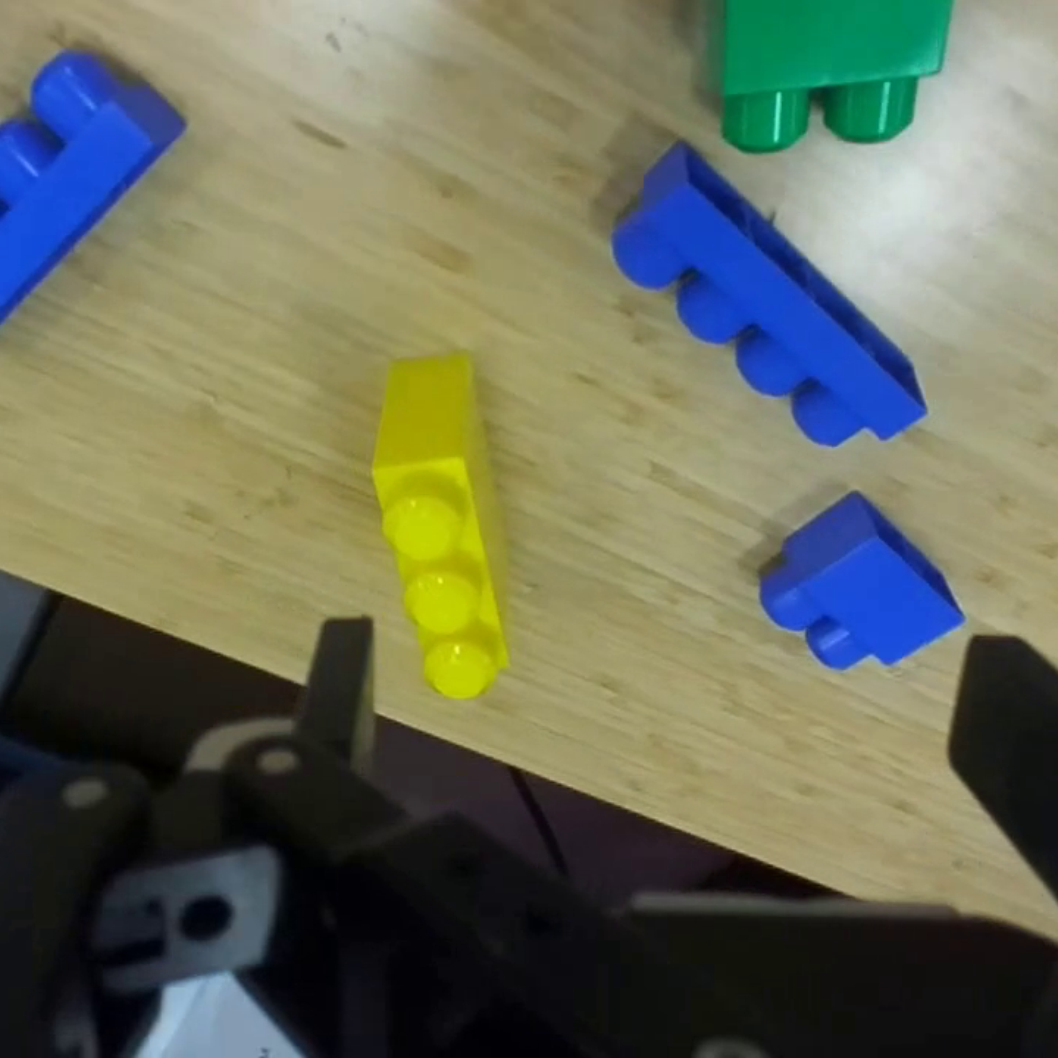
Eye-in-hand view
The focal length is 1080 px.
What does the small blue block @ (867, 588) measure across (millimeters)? 70
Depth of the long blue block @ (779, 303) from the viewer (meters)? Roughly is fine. 0.35
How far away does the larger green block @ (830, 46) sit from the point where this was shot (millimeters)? 307
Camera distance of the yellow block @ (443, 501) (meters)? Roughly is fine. 0.34
